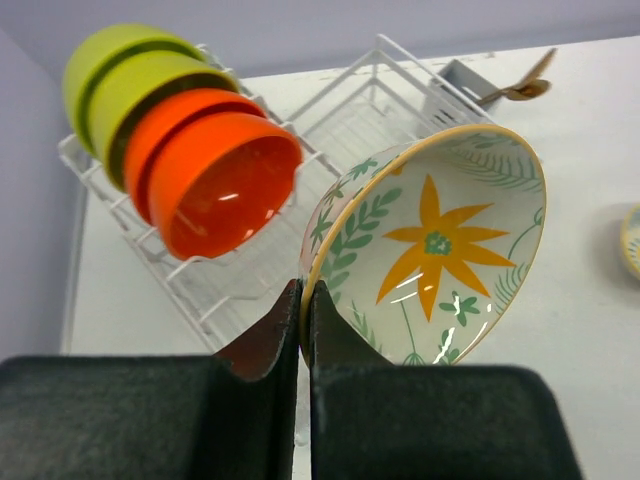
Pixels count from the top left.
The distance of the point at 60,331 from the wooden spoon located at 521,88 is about 0.670 metres.
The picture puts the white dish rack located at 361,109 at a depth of 0.608 metres.
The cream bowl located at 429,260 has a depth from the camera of 0.203 metres.
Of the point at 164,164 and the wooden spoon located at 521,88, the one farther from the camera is the wooden spoon located at 521,88.
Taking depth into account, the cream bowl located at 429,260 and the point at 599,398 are 0.415 metres apart.
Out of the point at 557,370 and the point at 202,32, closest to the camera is the point at 557,370.
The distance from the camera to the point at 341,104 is 0.606 metres.
